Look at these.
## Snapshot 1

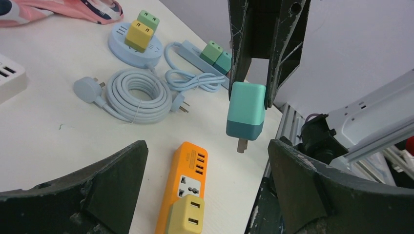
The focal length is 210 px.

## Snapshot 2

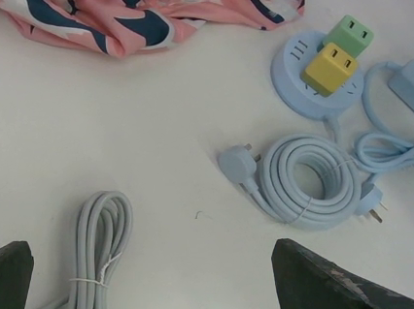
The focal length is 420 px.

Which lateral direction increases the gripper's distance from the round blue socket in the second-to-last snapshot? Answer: Right.
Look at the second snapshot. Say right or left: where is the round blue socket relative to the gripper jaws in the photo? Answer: Right.
